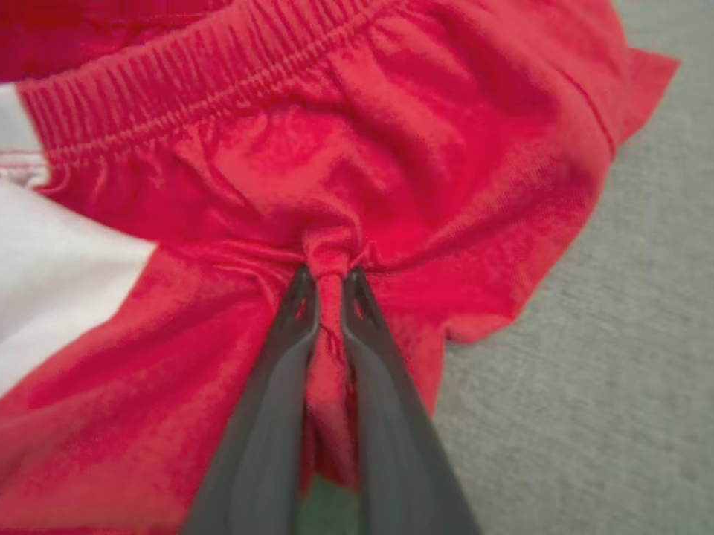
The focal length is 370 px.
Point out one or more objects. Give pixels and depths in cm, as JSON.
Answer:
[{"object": "garment", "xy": [407, 185], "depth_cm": 10.4}]

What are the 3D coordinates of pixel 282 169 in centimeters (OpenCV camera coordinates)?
(-2.1, -2.8, 9.9)

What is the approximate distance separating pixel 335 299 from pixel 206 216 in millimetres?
47

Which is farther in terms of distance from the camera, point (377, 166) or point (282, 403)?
point (377, 166)

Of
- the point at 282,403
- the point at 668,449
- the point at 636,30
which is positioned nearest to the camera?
the point at 282,403

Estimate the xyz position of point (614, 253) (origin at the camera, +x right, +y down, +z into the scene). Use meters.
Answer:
(0.070, -0.004, 0.104)

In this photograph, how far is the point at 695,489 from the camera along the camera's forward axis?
8.3 centimetres

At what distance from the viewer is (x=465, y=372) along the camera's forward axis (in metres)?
0.090

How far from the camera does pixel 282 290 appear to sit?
9.6cm

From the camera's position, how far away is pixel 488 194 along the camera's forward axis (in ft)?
0.320

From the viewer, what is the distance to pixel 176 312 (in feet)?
0.290

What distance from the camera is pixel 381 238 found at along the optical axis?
0.101m

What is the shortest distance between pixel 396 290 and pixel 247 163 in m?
0.054

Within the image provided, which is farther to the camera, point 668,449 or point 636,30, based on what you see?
point 636,30

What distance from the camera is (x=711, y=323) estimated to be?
98mm

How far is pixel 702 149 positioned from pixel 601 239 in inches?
2.20

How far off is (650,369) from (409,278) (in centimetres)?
6.0

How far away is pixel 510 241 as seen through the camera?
0.327ft
